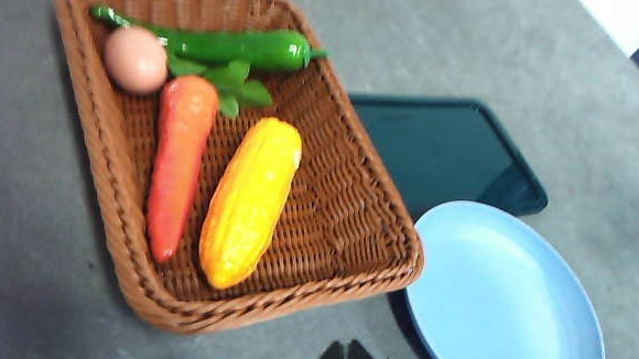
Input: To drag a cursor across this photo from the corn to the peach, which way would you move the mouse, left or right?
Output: left
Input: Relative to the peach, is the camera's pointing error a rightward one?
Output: yes
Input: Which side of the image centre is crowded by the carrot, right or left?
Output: left
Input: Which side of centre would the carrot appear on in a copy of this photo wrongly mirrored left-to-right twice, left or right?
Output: left
